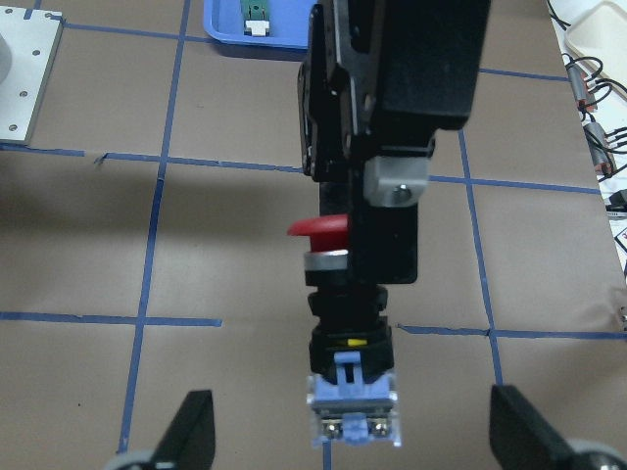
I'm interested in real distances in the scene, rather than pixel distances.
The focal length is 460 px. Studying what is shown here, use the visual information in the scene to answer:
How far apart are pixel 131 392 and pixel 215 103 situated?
17.44 inches

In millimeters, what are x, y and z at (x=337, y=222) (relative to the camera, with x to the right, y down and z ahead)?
(8, -5, 167)

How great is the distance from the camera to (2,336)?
55.3cm

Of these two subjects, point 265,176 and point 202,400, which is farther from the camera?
point 265,176

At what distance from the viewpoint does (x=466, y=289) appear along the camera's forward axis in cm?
66.1

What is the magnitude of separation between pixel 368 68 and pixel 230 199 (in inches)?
21.69

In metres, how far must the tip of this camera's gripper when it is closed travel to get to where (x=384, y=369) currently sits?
0.022

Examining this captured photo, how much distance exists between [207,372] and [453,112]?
0.515 metres

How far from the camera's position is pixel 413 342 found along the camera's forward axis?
24.42 inches

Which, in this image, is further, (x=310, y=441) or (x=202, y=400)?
(x=310, y=441)

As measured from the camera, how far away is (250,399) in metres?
0.564

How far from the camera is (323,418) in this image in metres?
0.180

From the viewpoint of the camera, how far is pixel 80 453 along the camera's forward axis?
51.7 centimetres

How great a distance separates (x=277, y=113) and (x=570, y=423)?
61.7 centimetres

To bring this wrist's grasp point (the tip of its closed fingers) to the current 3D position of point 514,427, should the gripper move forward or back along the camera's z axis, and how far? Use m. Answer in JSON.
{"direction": "back", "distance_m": 0.033}

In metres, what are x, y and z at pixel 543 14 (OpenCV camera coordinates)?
(0.462, -0.448, 0.919)

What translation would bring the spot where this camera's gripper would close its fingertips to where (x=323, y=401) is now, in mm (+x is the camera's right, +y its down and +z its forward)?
(-9, 7, 16)

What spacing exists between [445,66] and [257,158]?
1.929ft

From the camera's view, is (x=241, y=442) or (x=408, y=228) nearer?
(x=408, y=228)

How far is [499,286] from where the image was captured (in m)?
0.670

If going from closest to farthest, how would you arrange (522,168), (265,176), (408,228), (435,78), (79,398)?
(435,78), (408,228), (79,398), (265,176), (522,168)

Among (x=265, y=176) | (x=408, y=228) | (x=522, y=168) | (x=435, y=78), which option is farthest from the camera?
(x=522, y=168)

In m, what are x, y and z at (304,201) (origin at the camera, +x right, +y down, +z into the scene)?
(-0.017, -0.051, 0.681)

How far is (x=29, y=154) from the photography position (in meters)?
0.651

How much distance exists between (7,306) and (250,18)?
1.838 ft

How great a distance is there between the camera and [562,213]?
73.5 centimetres

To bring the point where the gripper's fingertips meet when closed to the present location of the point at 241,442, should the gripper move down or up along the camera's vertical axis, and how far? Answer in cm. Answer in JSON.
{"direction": "down", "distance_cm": 19.0}
